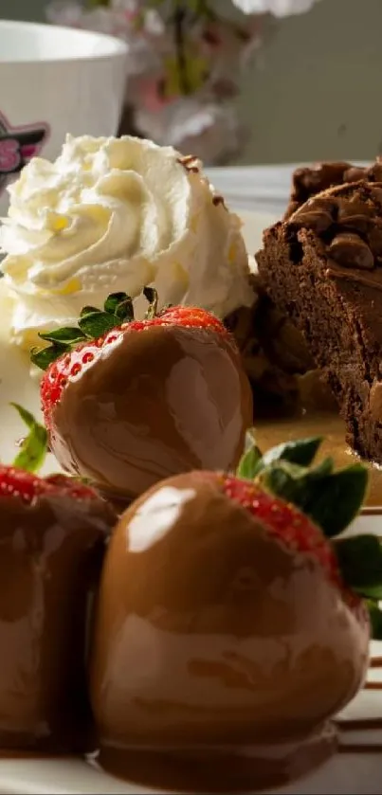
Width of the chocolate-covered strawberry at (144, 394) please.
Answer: The span of the chocolate-covered strawberry at (144, 394) from edge to edge is 1.6in.
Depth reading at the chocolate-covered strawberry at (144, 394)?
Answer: In camera coordinates, the chocolate-covered strawberry at (144, 394) has a depth of 14.4in.
